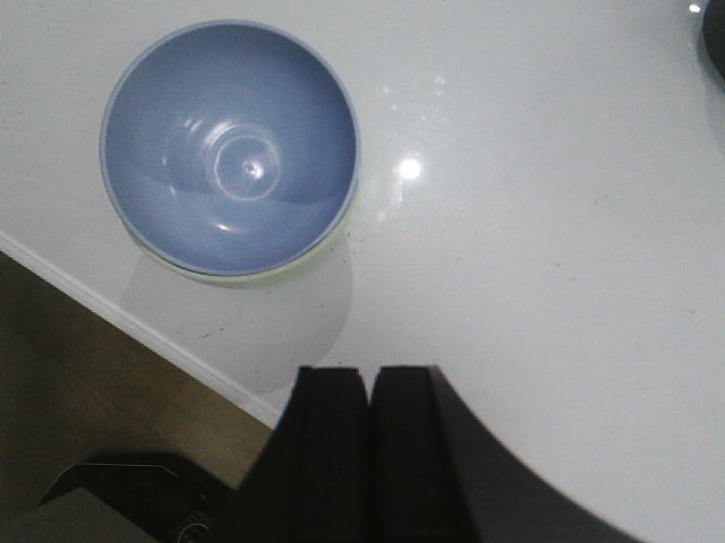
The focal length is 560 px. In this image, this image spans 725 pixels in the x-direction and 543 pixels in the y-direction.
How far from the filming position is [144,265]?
13.72 inches

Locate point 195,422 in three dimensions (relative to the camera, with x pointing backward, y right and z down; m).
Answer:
(-1.051, -0.306, 0.308)

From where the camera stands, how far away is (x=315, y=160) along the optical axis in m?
0.338

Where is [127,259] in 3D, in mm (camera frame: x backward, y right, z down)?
(-350, -144, 1)

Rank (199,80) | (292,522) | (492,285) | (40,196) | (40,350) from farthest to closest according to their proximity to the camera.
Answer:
(40,350) → (40,196) → (492,285) → (199,80) → (292,522)

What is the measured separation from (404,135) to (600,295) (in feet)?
0.537

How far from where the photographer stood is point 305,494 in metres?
0.078

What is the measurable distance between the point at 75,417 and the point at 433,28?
38.92 inches

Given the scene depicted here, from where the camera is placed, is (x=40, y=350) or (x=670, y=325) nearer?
(x=670, y=325)

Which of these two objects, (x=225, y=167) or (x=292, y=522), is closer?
(x=292, y=522)

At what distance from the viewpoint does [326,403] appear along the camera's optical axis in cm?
9.7

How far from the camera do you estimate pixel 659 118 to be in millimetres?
389

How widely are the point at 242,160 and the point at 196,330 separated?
0.110m

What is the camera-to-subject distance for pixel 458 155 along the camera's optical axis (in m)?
0.378

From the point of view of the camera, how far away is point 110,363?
1102 mm

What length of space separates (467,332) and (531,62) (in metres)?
0.212

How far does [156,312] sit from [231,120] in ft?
0.412

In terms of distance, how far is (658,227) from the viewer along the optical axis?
1.166ft

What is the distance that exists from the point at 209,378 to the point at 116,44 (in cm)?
26.2

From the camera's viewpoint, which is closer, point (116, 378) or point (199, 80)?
point (199, 80)

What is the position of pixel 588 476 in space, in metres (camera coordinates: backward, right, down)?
(-0.299, 0.122, 0.116)

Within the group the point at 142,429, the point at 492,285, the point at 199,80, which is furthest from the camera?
the point at 142,429

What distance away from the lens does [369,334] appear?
0.329 meters
